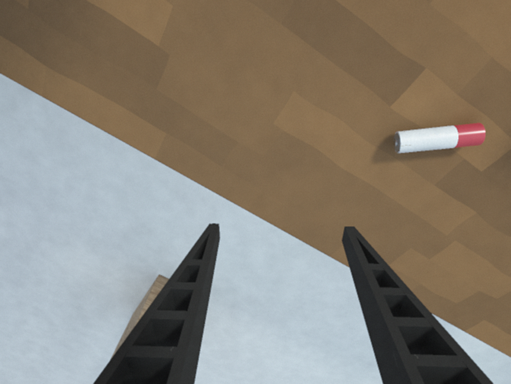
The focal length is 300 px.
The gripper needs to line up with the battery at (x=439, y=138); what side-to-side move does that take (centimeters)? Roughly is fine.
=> Right by 10 centimeters.
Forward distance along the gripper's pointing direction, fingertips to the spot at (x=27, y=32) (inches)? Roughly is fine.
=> About 4 inches.
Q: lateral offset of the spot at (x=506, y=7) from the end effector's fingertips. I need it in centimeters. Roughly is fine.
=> Right by 12 centimeters.
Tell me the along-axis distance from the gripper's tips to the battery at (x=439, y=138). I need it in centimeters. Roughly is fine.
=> About 6 centimeters.
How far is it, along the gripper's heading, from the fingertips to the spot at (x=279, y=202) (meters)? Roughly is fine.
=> About 0.09 meters.
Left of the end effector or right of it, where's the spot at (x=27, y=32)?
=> Left.
